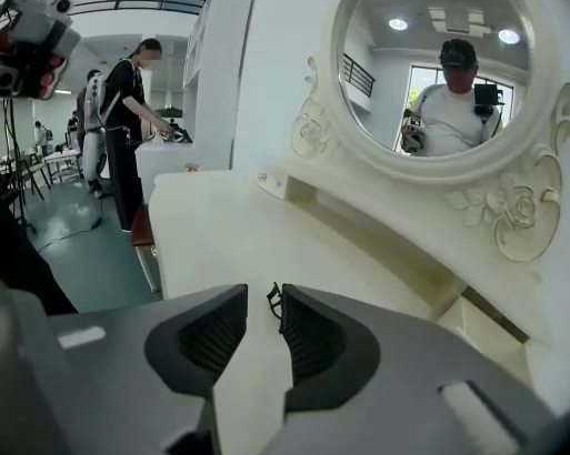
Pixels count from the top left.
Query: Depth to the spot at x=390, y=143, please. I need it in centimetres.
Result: In this image, the depth of the spot at x=390, y=143 is roughly 33.4 centimetres.
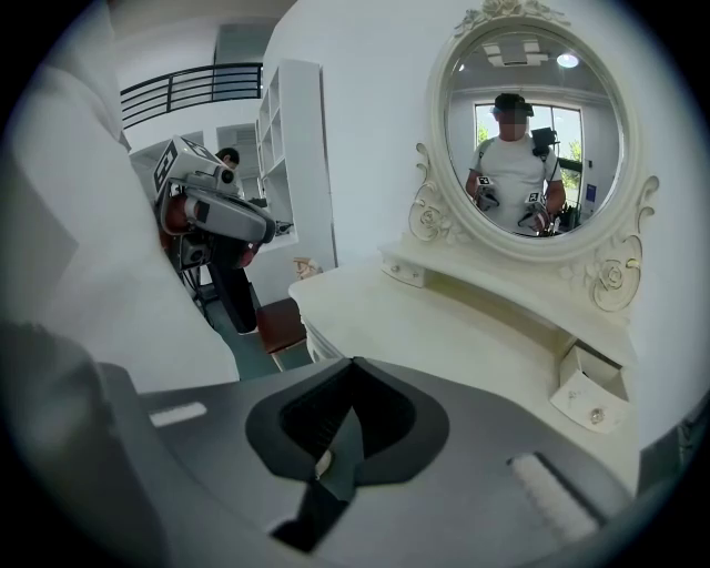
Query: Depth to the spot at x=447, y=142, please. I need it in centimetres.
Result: In this image, the depth of the spot at x=447, y=142 is roughly 36.6 centimetres.
